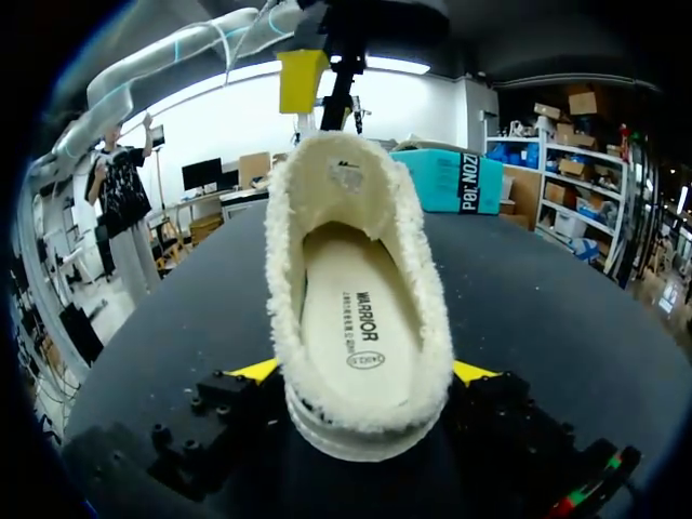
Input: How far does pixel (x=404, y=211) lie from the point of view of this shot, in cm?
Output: approximately 11 cm
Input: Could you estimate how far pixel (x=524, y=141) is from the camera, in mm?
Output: approximately 2061 mm
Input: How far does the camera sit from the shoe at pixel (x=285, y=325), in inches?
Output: approximately 3 in
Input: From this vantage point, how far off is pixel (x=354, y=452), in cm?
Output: approximately 6 cm
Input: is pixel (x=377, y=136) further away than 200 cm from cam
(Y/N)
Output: Y
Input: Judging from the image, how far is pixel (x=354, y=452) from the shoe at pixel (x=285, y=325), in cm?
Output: approximately 5 cm
